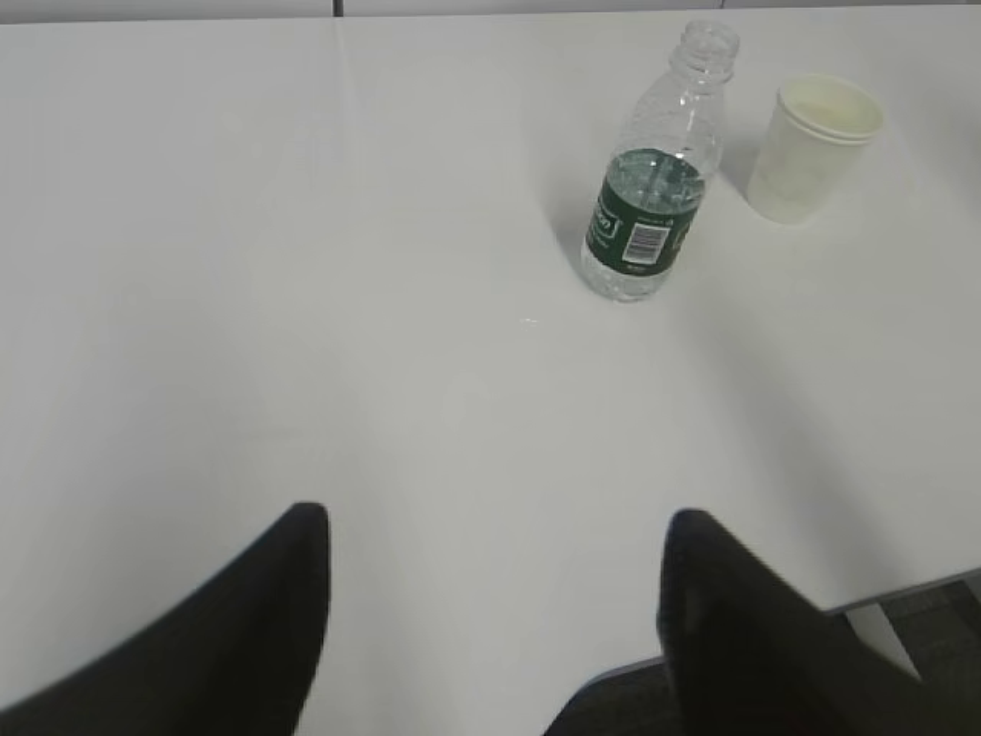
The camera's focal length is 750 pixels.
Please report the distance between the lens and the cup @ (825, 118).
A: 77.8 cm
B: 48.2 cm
B
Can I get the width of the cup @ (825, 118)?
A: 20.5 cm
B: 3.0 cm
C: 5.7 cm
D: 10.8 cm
C
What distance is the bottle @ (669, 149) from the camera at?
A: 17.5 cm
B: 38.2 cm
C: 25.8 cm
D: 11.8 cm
B
